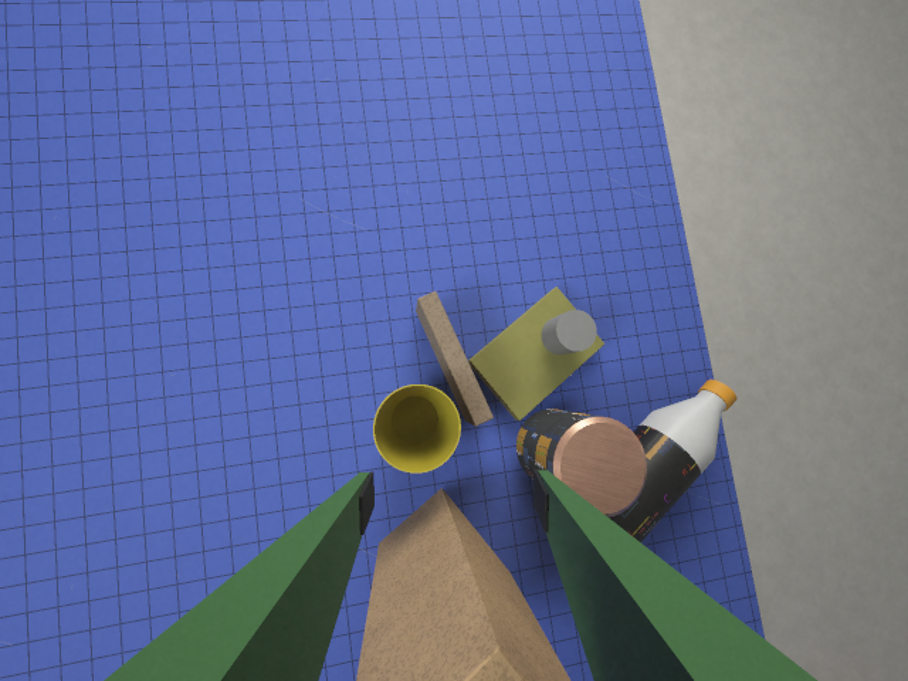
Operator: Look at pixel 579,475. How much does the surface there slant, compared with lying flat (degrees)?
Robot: 0
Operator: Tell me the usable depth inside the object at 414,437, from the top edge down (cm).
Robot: 7.9
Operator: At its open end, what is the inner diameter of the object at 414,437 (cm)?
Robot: 6.5
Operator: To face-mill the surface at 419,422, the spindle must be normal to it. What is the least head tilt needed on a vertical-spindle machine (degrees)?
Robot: 0
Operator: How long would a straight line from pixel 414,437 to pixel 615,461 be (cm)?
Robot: 17.8
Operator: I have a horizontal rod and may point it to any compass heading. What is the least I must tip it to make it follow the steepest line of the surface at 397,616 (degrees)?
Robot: 90
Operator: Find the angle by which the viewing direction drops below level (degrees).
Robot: 81
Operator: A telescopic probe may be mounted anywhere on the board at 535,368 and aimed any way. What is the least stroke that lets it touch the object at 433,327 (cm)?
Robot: 0.9
